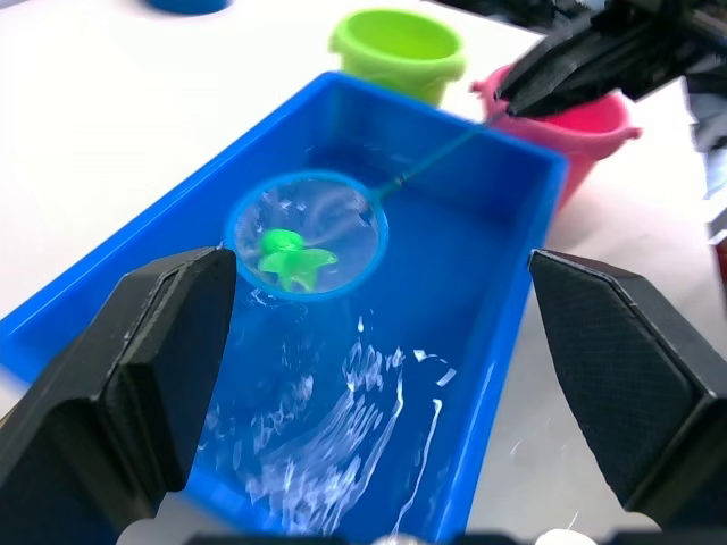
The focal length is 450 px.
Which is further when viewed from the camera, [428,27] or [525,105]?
[428,27]

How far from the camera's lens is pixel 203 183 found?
0.773 ft

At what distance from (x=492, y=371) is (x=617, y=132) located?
217mm

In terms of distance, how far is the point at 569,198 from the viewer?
354 millimetres

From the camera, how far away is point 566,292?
0.279 ft

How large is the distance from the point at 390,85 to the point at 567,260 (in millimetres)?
292

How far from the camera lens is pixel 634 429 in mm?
66

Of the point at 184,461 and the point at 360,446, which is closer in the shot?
the point at 184,461

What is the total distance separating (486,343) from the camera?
0.212m

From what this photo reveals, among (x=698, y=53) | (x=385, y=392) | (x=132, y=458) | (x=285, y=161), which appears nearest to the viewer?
(x=132, y=458)

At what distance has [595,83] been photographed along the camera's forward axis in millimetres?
188

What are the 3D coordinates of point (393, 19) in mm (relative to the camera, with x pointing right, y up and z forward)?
(28, 232, 410)

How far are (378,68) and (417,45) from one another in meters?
0.097

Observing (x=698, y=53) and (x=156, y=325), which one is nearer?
(x=156, y=325)

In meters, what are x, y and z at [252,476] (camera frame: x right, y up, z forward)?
(-0.050, -0.092, 0.200)

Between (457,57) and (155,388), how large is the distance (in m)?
0.357

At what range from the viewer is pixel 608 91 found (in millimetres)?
191

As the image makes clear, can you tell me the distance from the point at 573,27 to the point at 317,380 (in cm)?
20.3

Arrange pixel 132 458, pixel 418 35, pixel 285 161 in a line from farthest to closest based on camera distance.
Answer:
pixel 418 35 > pixel 285 161 > pixel 132 458

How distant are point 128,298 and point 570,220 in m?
0.373

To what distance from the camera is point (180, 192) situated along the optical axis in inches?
9.01

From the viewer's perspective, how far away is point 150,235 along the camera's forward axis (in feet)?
0.715

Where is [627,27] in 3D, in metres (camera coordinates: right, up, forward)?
(0.110, 0.101, 0.184)
